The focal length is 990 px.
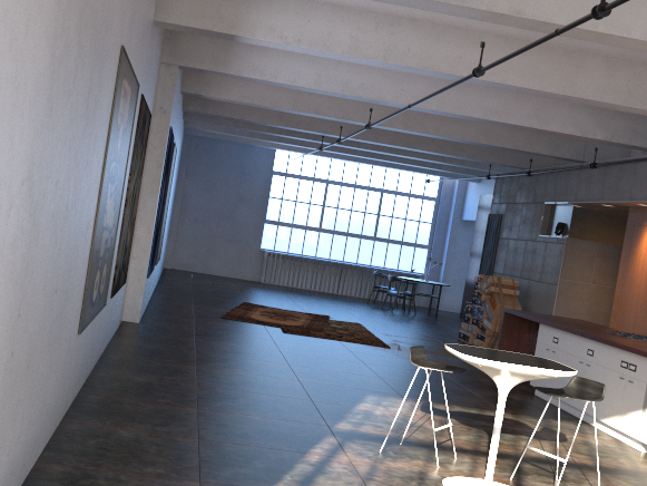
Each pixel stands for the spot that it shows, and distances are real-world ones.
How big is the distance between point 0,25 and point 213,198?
76.1 ft

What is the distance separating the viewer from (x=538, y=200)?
58.9 ft

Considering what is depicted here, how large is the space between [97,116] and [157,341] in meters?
5.81

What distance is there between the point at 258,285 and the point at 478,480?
1787 cm

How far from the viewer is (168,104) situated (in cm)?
1313

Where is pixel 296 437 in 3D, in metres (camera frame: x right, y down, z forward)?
(-0.21, 1.50, 7.58)

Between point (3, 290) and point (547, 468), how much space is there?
5390 millimetres

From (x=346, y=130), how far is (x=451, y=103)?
18.9ft

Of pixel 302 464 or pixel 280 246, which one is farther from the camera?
pixel 280 246

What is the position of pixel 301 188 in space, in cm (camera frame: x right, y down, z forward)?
(-61, -145, 2659)

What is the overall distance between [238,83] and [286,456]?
1005 cm

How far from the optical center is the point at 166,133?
13.1 metres

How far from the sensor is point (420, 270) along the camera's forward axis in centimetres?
2711

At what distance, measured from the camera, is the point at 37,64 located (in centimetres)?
380

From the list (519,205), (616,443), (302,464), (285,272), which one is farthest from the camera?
(285,272)

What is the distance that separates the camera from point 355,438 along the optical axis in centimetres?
790

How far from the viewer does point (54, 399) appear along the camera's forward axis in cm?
621

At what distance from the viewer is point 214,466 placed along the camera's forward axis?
20.7ft

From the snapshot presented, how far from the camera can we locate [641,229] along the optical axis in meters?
14.8

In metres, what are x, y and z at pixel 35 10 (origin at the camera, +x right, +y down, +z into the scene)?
(-1.05, -0.85, 3.59)

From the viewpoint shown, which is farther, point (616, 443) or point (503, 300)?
point (503, 300)

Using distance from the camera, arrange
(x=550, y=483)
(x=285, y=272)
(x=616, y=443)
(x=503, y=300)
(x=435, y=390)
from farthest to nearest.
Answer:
1. (x=285, y=272)
2. (x=503, y=300)
3. (x=435, y=390)
4. (x=616, y=443)
5. (x=550, y=483)

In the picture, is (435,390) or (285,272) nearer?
(435,390)
